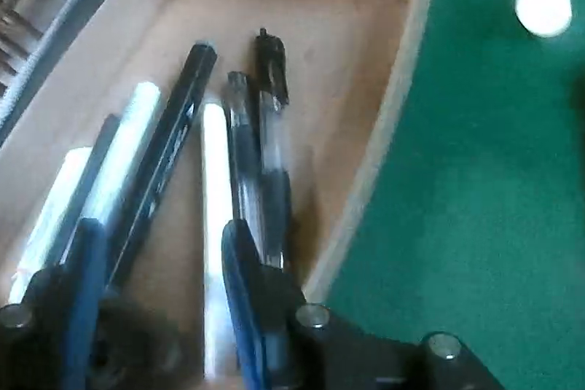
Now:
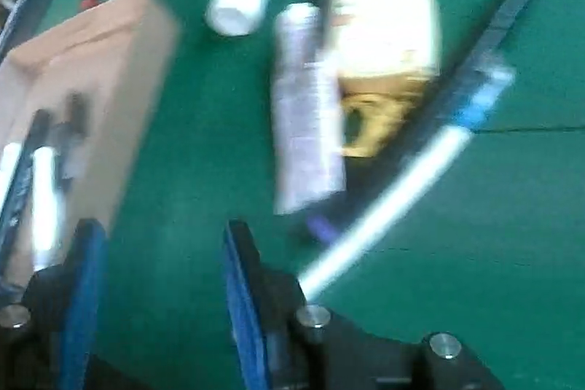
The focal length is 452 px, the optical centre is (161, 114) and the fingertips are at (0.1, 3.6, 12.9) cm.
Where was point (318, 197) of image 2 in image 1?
out of view
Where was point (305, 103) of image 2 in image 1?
out of view
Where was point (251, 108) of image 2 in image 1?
[554, 139]
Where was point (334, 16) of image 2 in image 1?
out of view
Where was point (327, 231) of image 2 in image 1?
out of view
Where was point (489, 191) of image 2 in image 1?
out of view
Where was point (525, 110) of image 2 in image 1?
out of view
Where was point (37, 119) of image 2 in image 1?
[195, 56]
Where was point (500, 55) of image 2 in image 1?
out of view
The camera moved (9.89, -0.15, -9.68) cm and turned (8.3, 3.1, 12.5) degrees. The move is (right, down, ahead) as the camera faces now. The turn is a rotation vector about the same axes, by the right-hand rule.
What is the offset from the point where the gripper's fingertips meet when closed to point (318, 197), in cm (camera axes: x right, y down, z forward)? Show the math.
Same point in image 1: out of view, so can't triangulate
Depth by eye: about 16.6 cm
Right of the camera: about 6.1 cm
Down from the camera: about 3.3 cm
From the fingertips = (right, down, depth) - fingertips = (6.1, 3.3, 16.6) - (0.1, 3.6, 12.9) = (6.0, -0.3, 3.7) cm
Would the fingertips close on that exact spot? no
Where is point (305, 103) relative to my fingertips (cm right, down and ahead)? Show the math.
Same point in image 1: out of view, so can't triangulate
Depth by eye: about 18.1 cm
Right of the camera: about 6.0 cm
Down from the camera: about -0.4 cm
From the fingertips = (right, down, depth) - fingertips = (6.0, -0.4, 18.1) - (0.1, 3.6, 12.9) = (5.9, -4.0, 5.2) cm
Would the fingertips close on that exact spot? no
